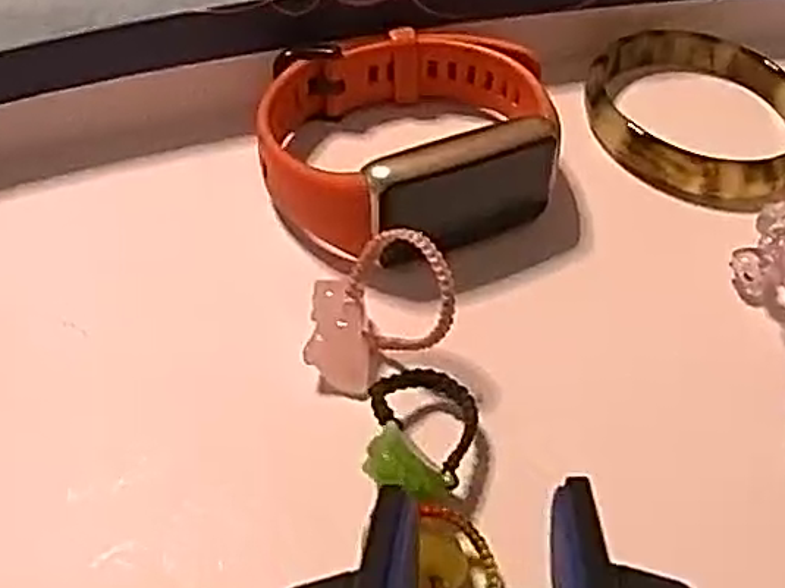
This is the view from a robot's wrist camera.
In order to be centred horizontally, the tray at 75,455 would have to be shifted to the right.
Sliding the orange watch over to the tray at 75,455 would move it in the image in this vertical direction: down.
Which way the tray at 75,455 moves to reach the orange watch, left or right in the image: right.
